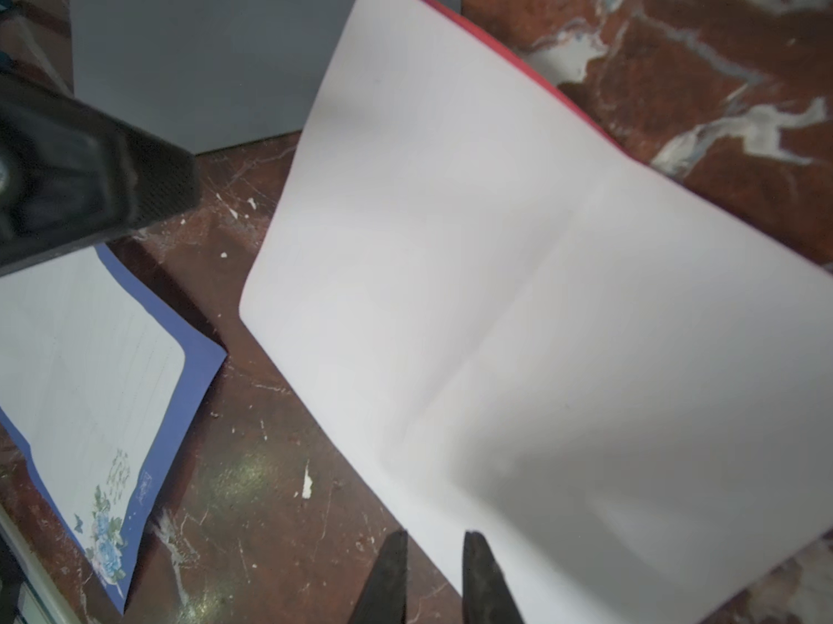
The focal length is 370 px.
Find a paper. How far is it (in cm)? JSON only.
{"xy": [582, 372], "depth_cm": 10.2}
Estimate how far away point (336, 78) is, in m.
0.129
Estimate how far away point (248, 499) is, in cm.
16.2
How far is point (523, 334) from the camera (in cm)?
10.8
